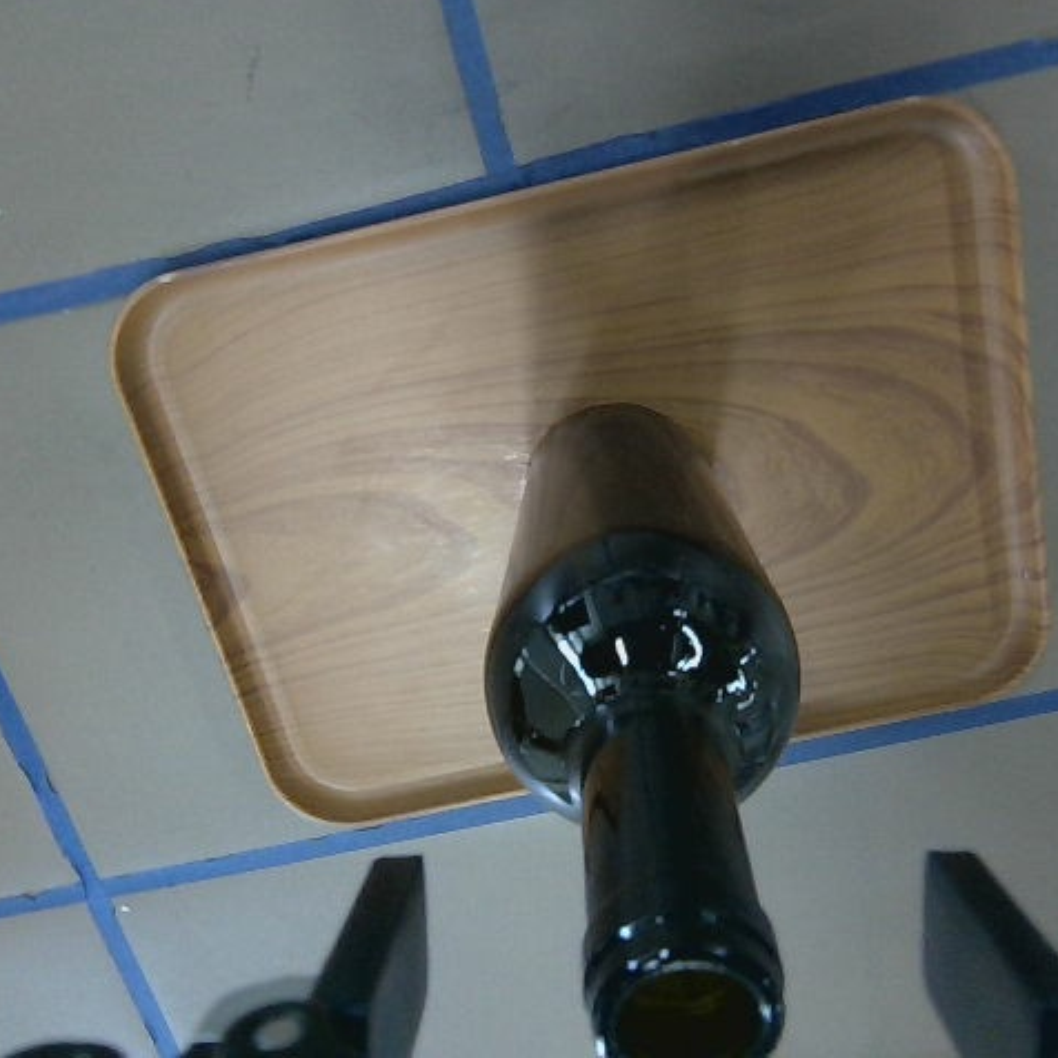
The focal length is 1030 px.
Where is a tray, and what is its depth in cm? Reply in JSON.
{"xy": [803, 292], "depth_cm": 35.7}
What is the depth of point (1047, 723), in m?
0.421
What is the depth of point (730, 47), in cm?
33.2
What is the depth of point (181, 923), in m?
0.447
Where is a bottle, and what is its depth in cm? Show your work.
Location: (641, 652)
Opposite edges: (494, 731), (790, 731)
Size in the image = 790 - 494 = 296 px
Real size ≈ 6.4 cm
Depth = focal length · real size / size in the image = 1030 · 6.4 / 296 = 22.3 cm
